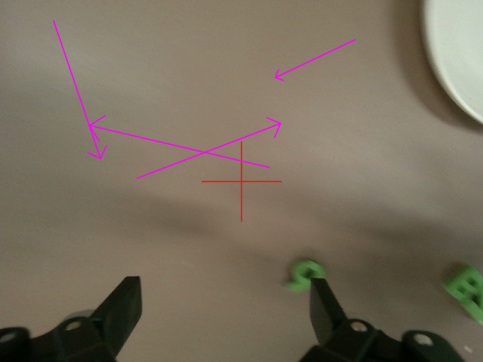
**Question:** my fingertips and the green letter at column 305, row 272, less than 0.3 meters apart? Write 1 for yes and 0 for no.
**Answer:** 1

